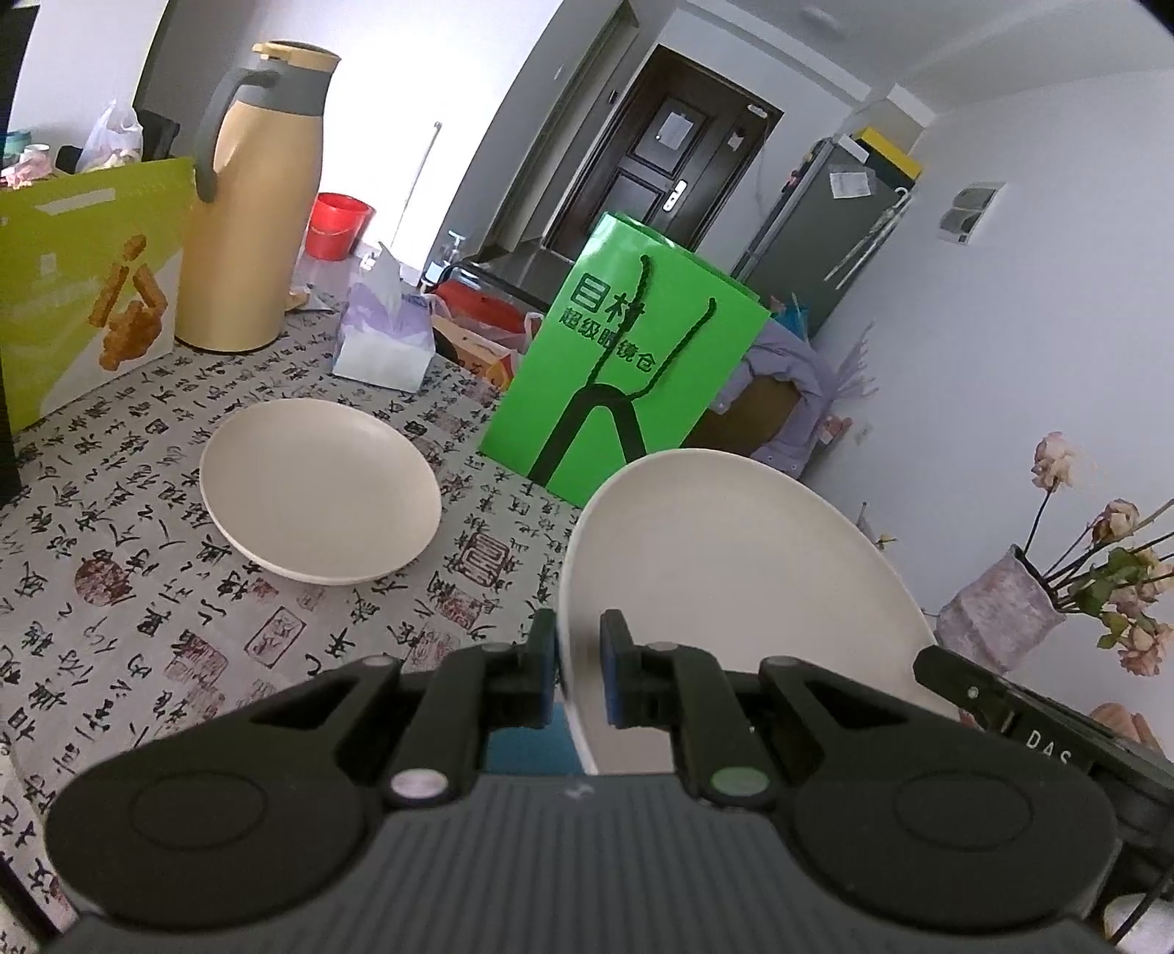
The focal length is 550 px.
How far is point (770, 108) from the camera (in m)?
3.728
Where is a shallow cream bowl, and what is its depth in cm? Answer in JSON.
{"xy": [318, 487], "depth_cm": 43.4}
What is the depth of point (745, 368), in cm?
118.1
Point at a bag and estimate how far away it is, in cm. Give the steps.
Location: (624, 374)
Edge pixels: (541, 325), (697, 420)
Apparent span = √((697 - 541)² + (420 - 325)²) = 183 px
Real span ≈ 17.8 cm
Distance = focal length × real span / apparent span = 550 × 17.8 / 183 = 53.5 cm
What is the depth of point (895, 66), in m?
2.418
